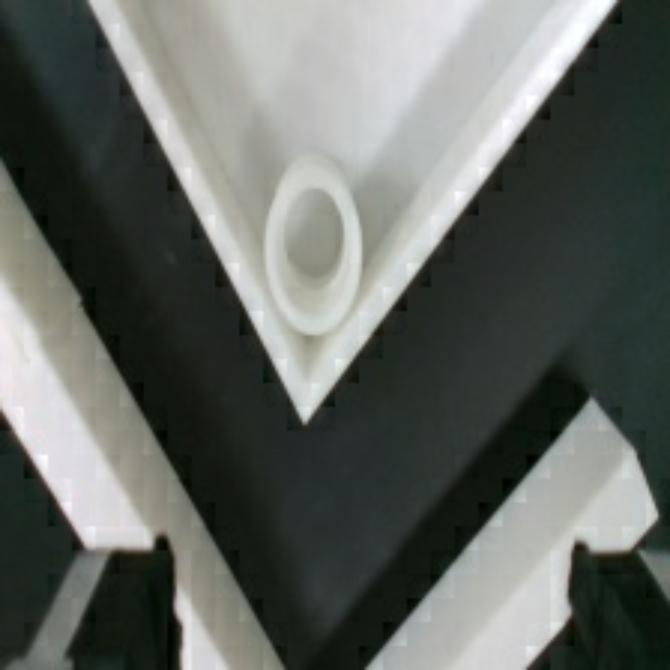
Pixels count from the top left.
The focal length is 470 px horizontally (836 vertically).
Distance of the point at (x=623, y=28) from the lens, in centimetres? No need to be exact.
It's about 18 centimetres away.
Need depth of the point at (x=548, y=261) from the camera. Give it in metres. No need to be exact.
Around 0.20 metres.
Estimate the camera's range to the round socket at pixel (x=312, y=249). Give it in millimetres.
Roughly 187 millimetres.
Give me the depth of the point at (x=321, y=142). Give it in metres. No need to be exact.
0.19 metres or so.
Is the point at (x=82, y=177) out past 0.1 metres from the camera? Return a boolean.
True
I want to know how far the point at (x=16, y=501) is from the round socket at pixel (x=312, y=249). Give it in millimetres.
142 millimetres
